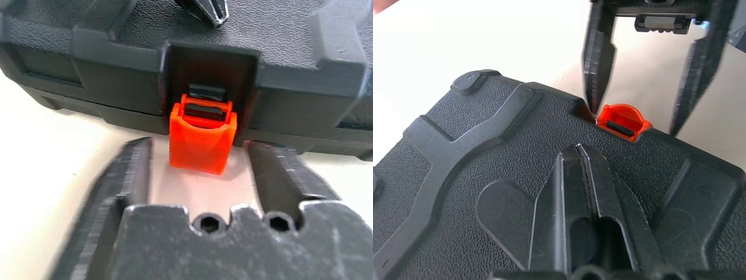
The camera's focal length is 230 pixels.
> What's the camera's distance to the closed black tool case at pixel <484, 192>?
around 11.2 cm
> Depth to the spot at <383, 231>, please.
around 12.5 cm
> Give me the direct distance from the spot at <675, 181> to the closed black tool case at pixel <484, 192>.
around 8.6 cm
